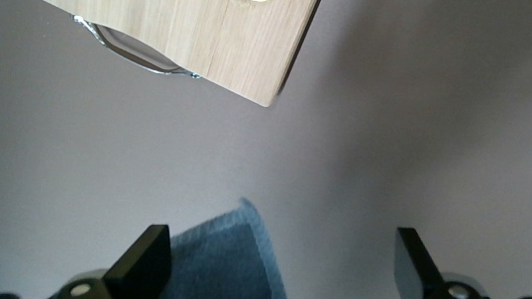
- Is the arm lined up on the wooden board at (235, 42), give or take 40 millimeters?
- No.
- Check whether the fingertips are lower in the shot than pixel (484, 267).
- No.
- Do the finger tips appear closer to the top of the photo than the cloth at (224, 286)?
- Yes.
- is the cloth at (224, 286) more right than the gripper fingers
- No.
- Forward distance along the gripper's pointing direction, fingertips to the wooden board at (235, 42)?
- 122 millimeters.
